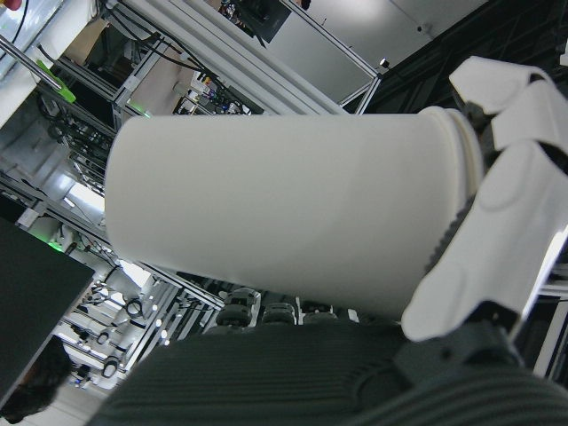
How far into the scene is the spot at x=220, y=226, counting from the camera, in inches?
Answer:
Approximately 5.0in
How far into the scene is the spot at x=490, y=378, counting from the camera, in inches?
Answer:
Approximately 2.5in
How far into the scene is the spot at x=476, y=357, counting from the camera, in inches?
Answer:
Approximately 2.7in
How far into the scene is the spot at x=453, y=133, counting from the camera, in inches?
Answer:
Approximately 4.3in
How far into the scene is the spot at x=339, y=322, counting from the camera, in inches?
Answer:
Approximately 4.1in
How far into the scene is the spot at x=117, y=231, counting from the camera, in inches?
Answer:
Approximately 5.6in
